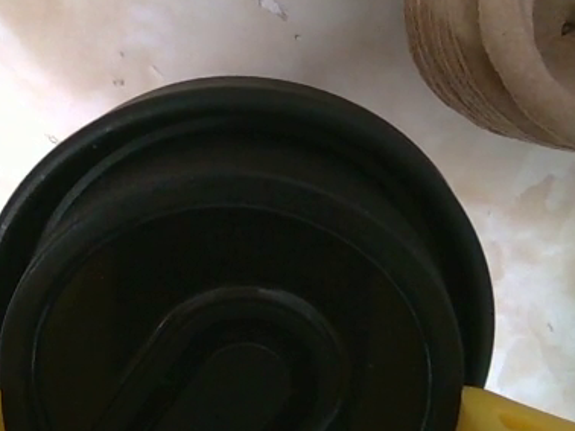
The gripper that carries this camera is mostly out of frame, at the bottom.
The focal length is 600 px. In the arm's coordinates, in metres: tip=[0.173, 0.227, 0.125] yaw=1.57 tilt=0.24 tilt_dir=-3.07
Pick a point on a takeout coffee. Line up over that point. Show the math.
Takeout coffee: pixel (236, 331)
Spot straight below the gripper: (231, 426)
Error right in the image ≈ 0.001 m
Error up in the image ≈ 0.018 m
Image right, in the arm's axes = (cos(yaw), sin(yaw)) = (cos(1.57), sin(1.57)) = (0.001, 1.000)
Image up, in the arm's axes = (-sin(yaw), cos(yaw)) = (-1.000, 0.001)
Move = error right × image right + error up × image up = 0.001 × (0.001, 1.000) + 0.018 × (-1.000, 0.001) = (-0.018, 0.001) m
Goal = tip + move = (0.173, 0.227) + (-0.018, 0.001) = (0.155, 0.228) m
Length of the move = √((-0.018)² + 0.001²) = 0.018 m
Already lined up (within 0.02 m)? 0.018 < 0.02, so yes
